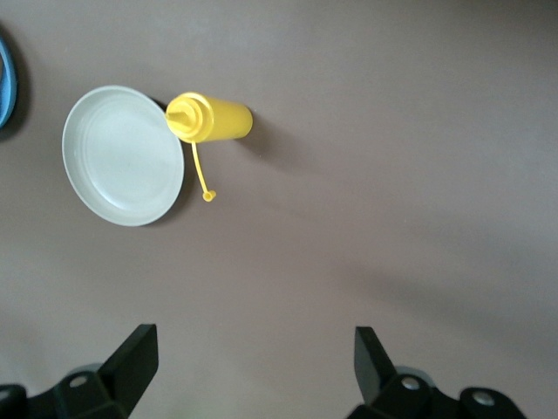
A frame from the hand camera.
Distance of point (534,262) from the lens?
16.3 inches
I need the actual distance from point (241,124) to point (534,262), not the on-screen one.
15.7 inches
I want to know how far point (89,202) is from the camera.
20.2 inches
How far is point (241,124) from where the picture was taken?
16.1 inches
